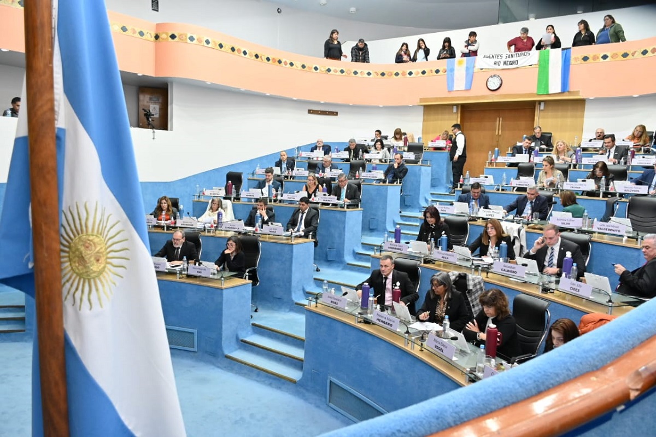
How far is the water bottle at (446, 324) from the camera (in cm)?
363.3
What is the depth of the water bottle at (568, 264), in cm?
431.6
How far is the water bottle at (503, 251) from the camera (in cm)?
536.7
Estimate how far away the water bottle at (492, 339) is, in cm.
312.7
